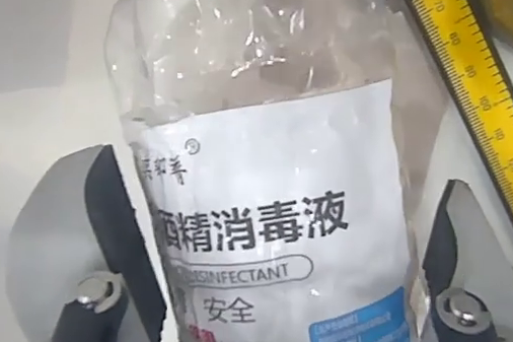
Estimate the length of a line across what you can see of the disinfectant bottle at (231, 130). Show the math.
Actual size ≈ 5.6 cm
Opposite edges: (133, 155), (397, 89)
Apparent size = √((397 − 133)² + (155 − 89)²) = 272 px
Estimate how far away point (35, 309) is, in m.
0.093
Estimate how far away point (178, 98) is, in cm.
8.9
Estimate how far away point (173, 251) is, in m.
0.099
